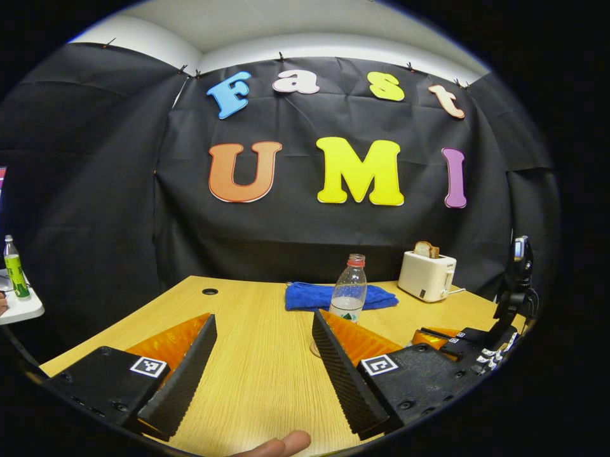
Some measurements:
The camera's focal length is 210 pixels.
How far away from the viewer does the spot at pixel (285,376) sit?
Options: 11 centimeters | 23 centimeters
23 centimeters
Which of the spot at pixel (335,296) and the spot at pixel (415,131) is at the greater distance from the camera?
Options: the spot at pixel (335,296) | the spot at pixel (415,131)
the spot at pixel (415,131)
How far does the spot at pixel (415,131) sit from the spot at pixel (218,160)?
Options: 87 centimeters | 393 centimeters | 185 centimeters
87 centimeters
Estimate the distance between the camera and the spot at pixel (301,236).
Options: 16 centimeters | 69 centimeters | 42 centimeters | 26 centimeters
69 centimeters
The spot at pixel (262,253) — depth?
Options: 35 centimeters | 18 centimeters | 136 centimeters | 69 centimeters
69 centimeters
distance camera the spot at pixel (234,126)
Options: 31 centimeters | 70 centimeters | 46 centimeters
70 centimeters
Estimate the distance between the camera and the spot at pixel (218,160).
Options: 69 centimeters | 139 centimeters
69 centimeters
